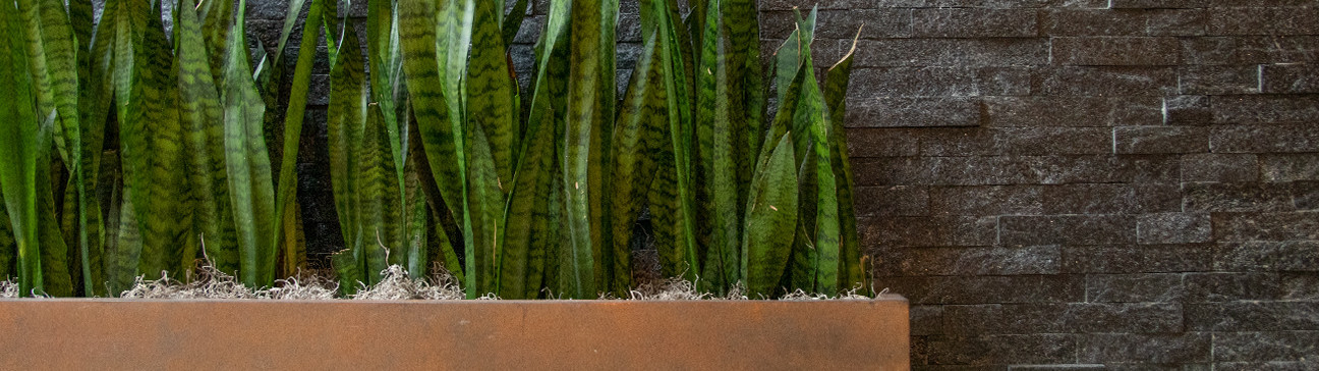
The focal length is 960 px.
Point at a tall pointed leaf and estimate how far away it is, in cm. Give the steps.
Position in the image: (770, 220)
Edge pixels: (758, 295), (784, 135)
Size in pixels = sqrt((784 - 758)^2 + (295 - 135)^2) = 162 px
Real size ≈ 21.5 cm
Distance from the camera = focal length * real size / size in pixels = 960 * 21.5 / 162 = 127.4 cm
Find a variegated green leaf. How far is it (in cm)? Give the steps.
Position in the image: (843, 173)
Edge pixels: (851, 286), (859, 31)
Size in pixels = sqrt((859 - 851)^2 + (286 - 31)^2) = 255 px
Real size ≈ 36.5 cm
Distance from the camera = focal length * real size / size in pixels = 960 * 36.5 / 255 = 137.4 cm
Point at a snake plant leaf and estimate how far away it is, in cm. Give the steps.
Position in the image: (347, 157)
Edge pixels: (350, 28), (355, 286)
Size in pixels = sqrt((355 - 350)^2 + (286 - 28)^2) = 258 px
Real size ≈ 38.9 cm
Distance from the camera = focal length * real size / size in pixels = 960 * 38.9 / 258 = 144.7 cm
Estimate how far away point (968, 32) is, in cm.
178.2
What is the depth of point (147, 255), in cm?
134.6
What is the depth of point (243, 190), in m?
1.334
